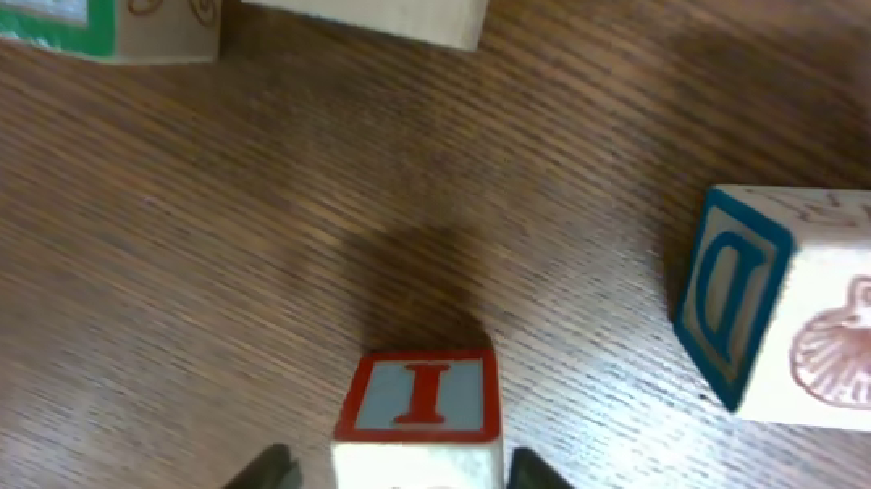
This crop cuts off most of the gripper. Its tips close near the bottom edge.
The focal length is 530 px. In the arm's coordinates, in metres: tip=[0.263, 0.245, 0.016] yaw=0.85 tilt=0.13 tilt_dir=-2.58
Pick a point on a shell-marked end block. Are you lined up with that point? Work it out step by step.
Shell-marked end block: at (419, 438)
Going straight down, the gripper lands at: (396, 472)
Error right in the picture ≈ 0.004 m
Error up in the picture ≈ 0.011 m
Picture right, in the arm's axes = (cos(yaw), sin(yaw)) = (cos(0.85), sin(0.85)) = (0.660, 0.751)
Picture up, in the arm's axes = (-sin(yaw), cos(yaw)) = (-0.751, 0.660)
Move = error right × picture right + error up × picture up = 0.004 × (0.660, 0.751) + 0.011 × (-0.751, 0.660) = (-0.006, 0.010) m
New position = tip + move = (0.263, 0.245) + (-0.006, 0.010) = (0.257, 0.255) m
Distance to move = √((-0.006)² + 0.010²) = 0.012 m
Lined up (within 0.02 m)? 0.012 < 0.02, so yes
